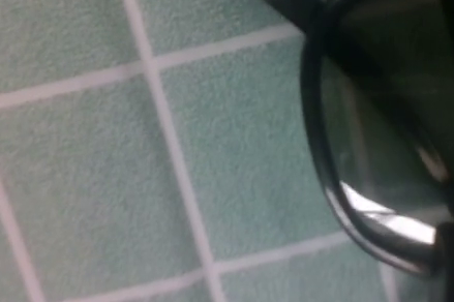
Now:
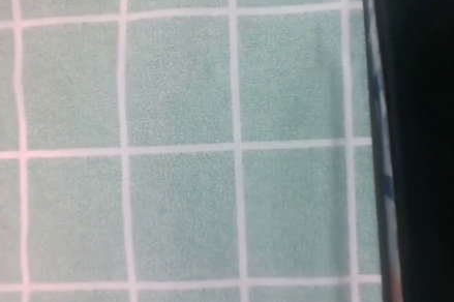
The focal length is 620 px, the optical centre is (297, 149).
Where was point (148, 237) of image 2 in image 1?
out of view
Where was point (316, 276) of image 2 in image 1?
out of view
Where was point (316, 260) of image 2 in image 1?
out of view
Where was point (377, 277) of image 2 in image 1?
out of view
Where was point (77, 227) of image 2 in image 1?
out of view
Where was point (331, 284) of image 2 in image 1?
out of view
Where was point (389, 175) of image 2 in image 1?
out of view
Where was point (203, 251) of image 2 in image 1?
out of view
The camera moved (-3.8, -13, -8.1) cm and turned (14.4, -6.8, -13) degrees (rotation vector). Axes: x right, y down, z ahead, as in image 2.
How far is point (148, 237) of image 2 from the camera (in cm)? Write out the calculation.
Match in image 1: out of view, so can't triangulate
Depth ≈ 21.8 cm
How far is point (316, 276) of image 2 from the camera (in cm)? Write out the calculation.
Match in image 1: out of view, so can't triangulate
Depth ≈ 21.3 cm
